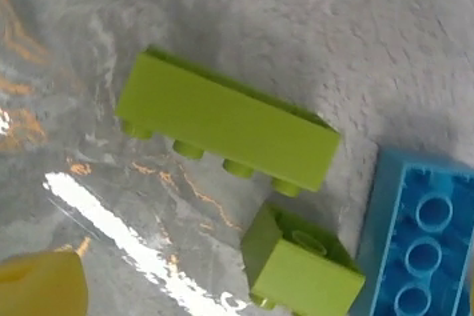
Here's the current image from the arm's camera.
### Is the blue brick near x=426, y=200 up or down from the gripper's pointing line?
Go down.

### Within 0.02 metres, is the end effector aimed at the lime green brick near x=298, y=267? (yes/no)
No.

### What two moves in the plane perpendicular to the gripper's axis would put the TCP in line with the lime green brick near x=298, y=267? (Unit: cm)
Shift 0.6 centimetres right and 4.6 centimetres down.

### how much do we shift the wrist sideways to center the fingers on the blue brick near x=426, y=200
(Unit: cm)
Should be 5.1 centimetres right.

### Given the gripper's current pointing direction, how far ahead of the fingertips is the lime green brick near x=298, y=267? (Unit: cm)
5.0 centimetres along the approach axis.

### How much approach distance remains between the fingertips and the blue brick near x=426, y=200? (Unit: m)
Looks like 0.075 metres.

